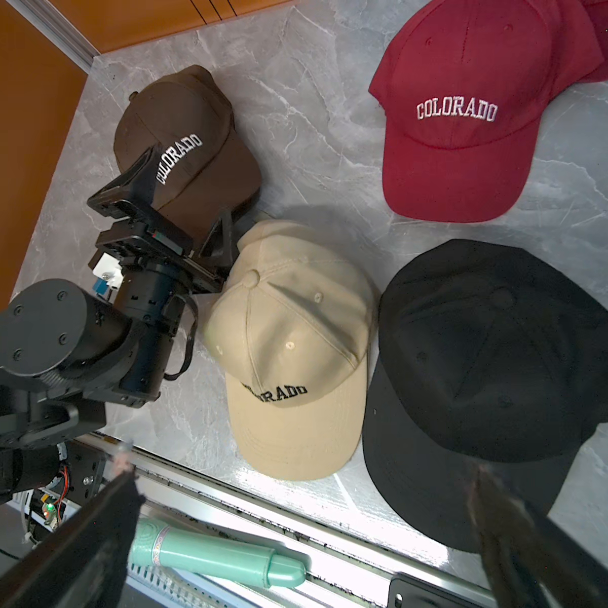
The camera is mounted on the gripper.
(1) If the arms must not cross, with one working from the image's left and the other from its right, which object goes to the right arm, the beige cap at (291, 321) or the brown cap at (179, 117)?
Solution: the beige cap
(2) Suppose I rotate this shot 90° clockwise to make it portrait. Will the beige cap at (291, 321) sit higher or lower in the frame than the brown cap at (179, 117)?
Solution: lower
